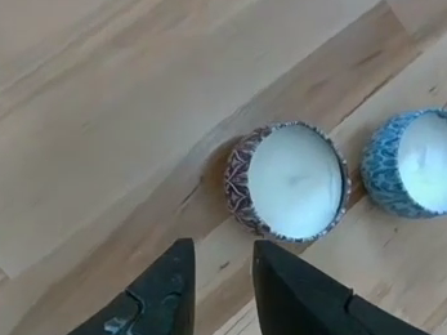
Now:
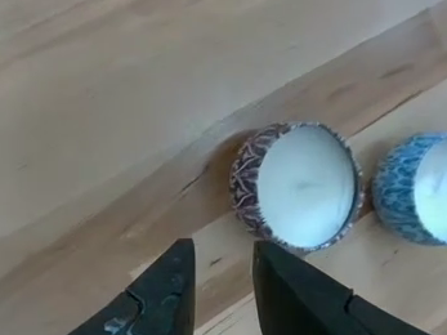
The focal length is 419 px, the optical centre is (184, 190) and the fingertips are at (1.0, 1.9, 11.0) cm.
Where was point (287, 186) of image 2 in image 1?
[280, 183]
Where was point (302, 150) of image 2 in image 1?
[286, 148]
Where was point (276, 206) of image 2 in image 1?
[270, 204]
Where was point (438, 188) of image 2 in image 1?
[423, 163]
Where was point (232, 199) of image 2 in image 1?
[229, 204]
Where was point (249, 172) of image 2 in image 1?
[240, 176]
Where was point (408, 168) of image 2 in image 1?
[390, 149]
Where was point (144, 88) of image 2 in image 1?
[132, 115]
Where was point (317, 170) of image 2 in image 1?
[304, 164]
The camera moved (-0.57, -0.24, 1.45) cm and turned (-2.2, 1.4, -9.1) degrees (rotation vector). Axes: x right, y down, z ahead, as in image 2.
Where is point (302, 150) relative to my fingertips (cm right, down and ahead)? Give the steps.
In image 1: (286, 148)
Lens distortion: small
Corrected for the turn = (286, 148) rotated by (2.2, -1.4, 9.1) degrees = (282, 148)
Shift in x = 282 - 302 = -20 px
Pixels from centre = 282 - 184 = 98 px
Depth = (focal length * move right - pixels from centre * move ahead) / shift = (419 * (-0.57) - 98 * 1.45) / (-20) = (-238.83 - 142.1) / (-20) = -380.93 / (-20) = 19.0 cm
Right of the camera = (x - centre x) * depth / focal length = (302 - 184) * 19.0 / 419 = 5.4 cm
Down from the camera = (y - centre y) * depth / focal length = (150 - 190) * 19.0 / 419 = -1.8 cm
Offset = (right, down, depth) - fingertips = (5.4, -1.8, 19.0) - (1.0, 1.9, 11.0) = (4.4, -3.7, 8.0) cm
Would closing now pinch that exact spot? no
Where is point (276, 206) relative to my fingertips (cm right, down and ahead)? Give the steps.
In image 1: (270, 204)
Lens distortion: small
Corrected for the turn = (270, 204) rotated by (2.2, -1.4, 9.1) degrees = (257, 200)
Shift in x = 257 - 276 = -19 px
Pixels from centre = 257 - 184 = 73 px
Depth = (focal length * move right - pixels from centre * move ahead) / shift = (419 * (-0.57) - 73 * 1.45) / (-19) = (-238.83 - 105.85) / (-19) = -344.68 / (-19) = 18.1 cm
Right of the camera = (x - centre x) * depth / focal length = (276 - 184) * 18.1 / 419 = 4.0 cm
Down from the camera = (y - centre y) * depth / focal length = (206 - 190) * 18.1 / 419 = 0.7 cm
Offset = (right, down, depth) - fingertips = (4.0, 0.7, 18.1) - (1.0, 1.9, 11.0) = (3.0, -1.2, 7.1) cm
Would closing now pinch that exact spot? no
